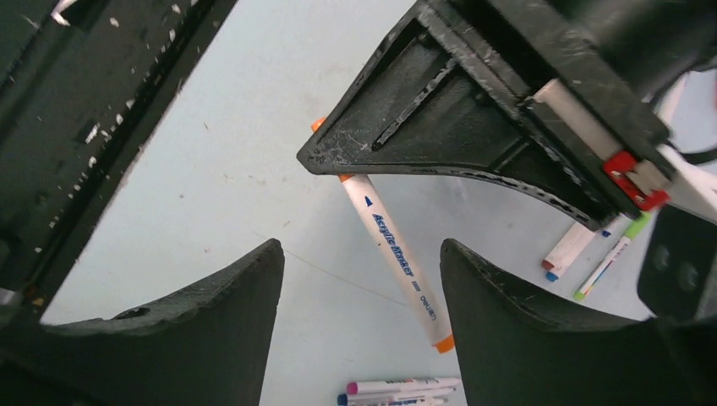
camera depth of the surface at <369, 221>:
166 mm
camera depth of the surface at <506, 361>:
78 mm
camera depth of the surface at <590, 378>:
54 mm
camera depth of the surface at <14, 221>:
231 mm
